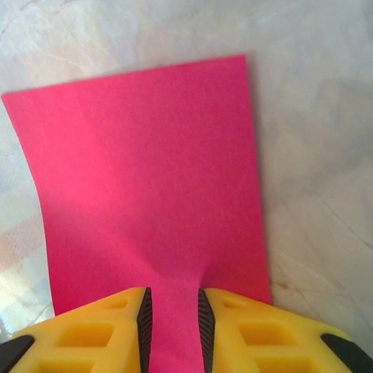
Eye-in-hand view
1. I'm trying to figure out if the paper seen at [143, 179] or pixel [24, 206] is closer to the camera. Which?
The paper seen at [143, 179].
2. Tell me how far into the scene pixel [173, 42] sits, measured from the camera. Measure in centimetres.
6.0 centimetres.
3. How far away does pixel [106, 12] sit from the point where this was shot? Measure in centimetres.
6.5 centimetres.
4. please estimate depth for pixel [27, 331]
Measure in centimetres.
6.4 centimetres.
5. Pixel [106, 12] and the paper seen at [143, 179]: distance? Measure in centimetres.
4.1 centimetres.
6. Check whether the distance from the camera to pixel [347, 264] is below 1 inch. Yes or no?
No.
